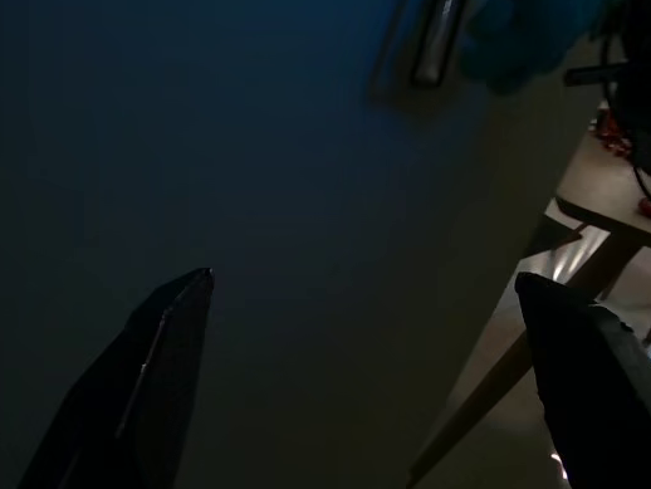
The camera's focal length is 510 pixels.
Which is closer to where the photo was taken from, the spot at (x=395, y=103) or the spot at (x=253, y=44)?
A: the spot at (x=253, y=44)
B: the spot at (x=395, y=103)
A
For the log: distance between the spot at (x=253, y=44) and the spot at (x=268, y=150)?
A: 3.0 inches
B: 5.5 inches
A
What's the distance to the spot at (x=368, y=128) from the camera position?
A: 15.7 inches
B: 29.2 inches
A
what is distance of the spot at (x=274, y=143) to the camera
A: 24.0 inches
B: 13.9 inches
B
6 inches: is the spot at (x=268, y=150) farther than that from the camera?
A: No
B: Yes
B
